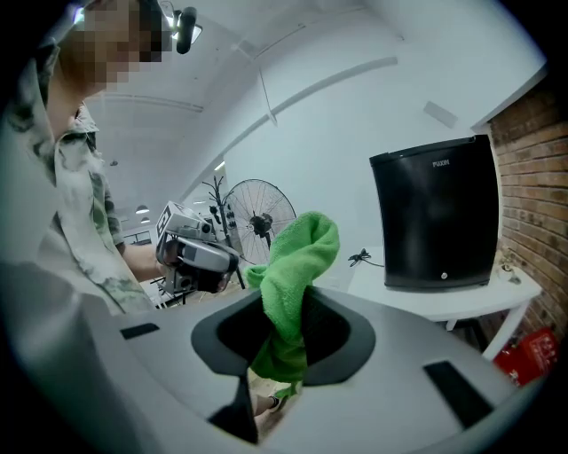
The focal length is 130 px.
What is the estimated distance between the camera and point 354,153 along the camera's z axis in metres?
0.87

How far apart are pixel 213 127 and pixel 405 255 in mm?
2728

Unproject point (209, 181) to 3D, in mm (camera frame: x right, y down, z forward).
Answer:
(-1598, -868, 2481)

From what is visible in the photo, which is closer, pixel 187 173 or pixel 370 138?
pixel 370 138

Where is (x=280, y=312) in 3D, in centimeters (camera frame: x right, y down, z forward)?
(-0.5, 6.5, 8.6)

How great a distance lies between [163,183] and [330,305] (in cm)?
515.7

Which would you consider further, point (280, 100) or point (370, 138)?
point (280, 100)

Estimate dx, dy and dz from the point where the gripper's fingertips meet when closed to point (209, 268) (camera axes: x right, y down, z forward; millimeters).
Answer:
(-82, 0, 33)

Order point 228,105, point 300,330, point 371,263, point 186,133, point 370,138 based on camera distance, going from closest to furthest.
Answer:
point 300,330 → point 371,263 → point 370,138 → point 228,105 → point 186,133

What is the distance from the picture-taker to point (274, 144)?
1.25 meters

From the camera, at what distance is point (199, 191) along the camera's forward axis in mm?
2970

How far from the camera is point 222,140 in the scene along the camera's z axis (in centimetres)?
167.3

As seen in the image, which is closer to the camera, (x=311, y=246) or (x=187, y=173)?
(x=311, y=246)

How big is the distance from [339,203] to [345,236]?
0.27m

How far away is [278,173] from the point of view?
129.4 cm

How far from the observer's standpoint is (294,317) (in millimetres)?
89

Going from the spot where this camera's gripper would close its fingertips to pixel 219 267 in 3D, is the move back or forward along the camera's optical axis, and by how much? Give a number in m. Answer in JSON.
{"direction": "forward", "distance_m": 0.031}

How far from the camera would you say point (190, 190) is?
292.5cm

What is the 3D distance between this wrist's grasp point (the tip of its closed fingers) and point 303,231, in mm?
50

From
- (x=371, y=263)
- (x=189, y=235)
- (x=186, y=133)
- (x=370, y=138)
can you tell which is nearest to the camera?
(x=189, y=235)

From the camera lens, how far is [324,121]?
92.5cm

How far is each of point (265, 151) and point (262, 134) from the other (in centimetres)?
21.4

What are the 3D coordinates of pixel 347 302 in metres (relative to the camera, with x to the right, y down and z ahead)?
(0.038, 0.050, 0.073)

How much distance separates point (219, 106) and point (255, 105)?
95.6 cm

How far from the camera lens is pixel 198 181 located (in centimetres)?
254.1

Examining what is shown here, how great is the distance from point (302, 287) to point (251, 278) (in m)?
0.04

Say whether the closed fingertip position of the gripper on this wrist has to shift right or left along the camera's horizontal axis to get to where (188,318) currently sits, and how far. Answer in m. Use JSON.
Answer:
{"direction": "left", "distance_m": 0.041}
